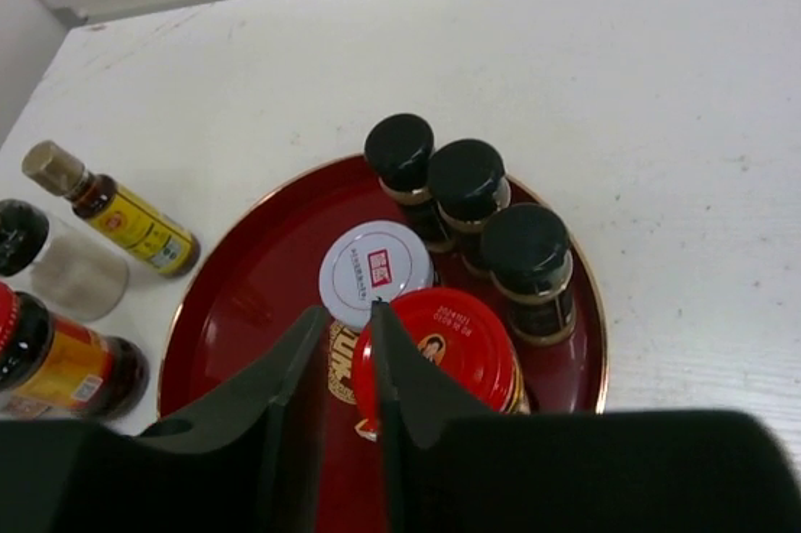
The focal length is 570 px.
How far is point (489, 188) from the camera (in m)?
0.289
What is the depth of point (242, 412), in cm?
8.0
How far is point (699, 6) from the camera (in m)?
0.423
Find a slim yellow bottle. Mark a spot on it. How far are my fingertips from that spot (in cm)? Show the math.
Where the fingertips would meet: pixel (349, 317), depth ≈ 14.9 cm
Slim yellow bottle: pixel (117, 217), depth ≈ 41.0 cm
Forward = object depth − fingertip depth = 41.0 − 14.9 = 26.1 cm
Right of the fingertips ≈ -17.6 cm
Down from the fingertips ≈ -3.8 cm
Distance = √(forward² + right² + down²) = √(26.1² + (-17.6)² + (-3.8)²) = 31.7 cm
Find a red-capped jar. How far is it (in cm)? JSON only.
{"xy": [441, 343], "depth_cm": 22.4}
